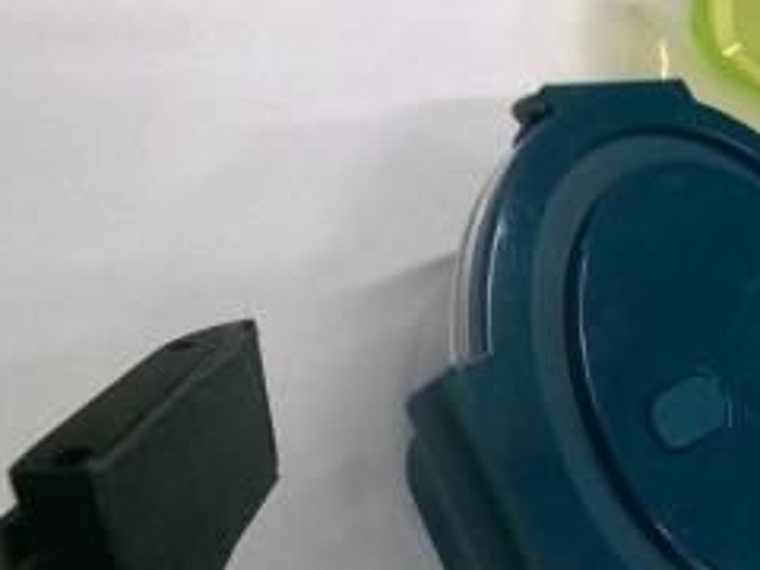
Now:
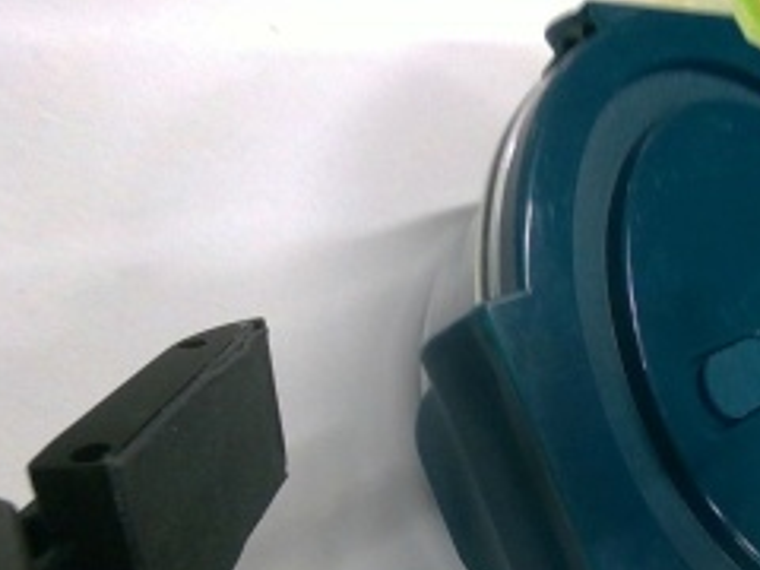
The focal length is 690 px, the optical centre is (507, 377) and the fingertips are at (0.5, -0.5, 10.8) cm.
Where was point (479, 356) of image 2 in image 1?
[452, 410]
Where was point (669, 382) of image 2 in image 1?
[618, 421]
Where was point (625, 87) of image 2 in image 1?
[580, 158]
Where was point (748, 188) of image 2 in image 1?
[697, 239]
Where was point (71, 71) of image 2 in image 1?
[101, 163]
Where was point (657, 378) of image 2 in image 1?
[607, 418]
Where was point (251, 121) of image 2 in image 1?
[257, 191]
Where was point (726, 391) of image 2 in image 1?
[671, 425]
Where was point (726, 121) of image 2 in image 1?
[675, 177]
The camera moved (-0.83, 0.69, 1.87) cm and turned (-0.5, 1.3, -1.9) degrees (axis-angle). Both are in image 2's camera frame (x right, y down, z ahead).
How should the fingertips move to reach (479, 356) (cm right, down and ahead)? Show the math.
Match in image 1: (452, 410)
Lens distortion: small
Corrected for the turn = (452, 410) rotated by (0.5, -1.3, 1.9) degrees = (435, 402)
Disparity in y = 402 − 356 = 46 px
Pixels from centre = 402 − 377 = 25 px
Depth = (focal length × move down − pixels from centre × move ahead) ÷ disparity = (690 × 0.69 − 25 × 1.87) ÷ 46 = (476.1 − 46.75) ÷ 46 = 429.35 ÷ 46 = 9.3 cm
Right of the camera = (x − centre x) × depth ÷ focal length = (479 − 507) × 9.3 ÷ 690 = -0.4 cm
Down from the camera = (y − centre y) × depth ÷ focal length = (356 − 377) × 9.3 ÷ 690 = -0.3 cm
Offset = (right, down, depth) − fingertips = (-0.4, -0.3, 9.3) − (0.5, -0.5, 10.8) = (-0.9, 0.2, -1.5) cm
Between the fingers? yes
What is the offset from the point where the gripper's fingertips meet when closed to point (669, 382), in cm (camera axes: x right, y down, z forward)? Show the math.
Match in image 1: (618, 421)
Lens distortion: small
Corrected for the turn = (618, 421) rotated by (0.5, -1.3, 1.9) degrees = (601, 418)
Disparity in x = 601 − 669 = -68 px
Pixels from centre = 601 − 507 = 94 px
Depth = (focal length × move right − pixels from centre × move ahead) ÷ disparity = (690 × (-0.83) − 94 × 1.87) ÷ (-68) = (-572.7 − 175.78) ÷ (-68) = -748.48 ÷ (-68) = 11.0 cm
Right of the camera = (x − centre x) × depth ÷ focal length = (669 − 507) × 11.0 ÷ 690 = 2.6 cm
Down from the camera = (y − centre y) × depth ÷ focal length = (382 − 377) × 11.0 ÷ 690 = 0.1 cm
Offset = (right, down, depth) − fingertips = (2.6, 0.1, 11.0) − (0.5, -0.5, 10.8) = (2.1, 0.6, 0.2) cm
Between the fingers? maybe
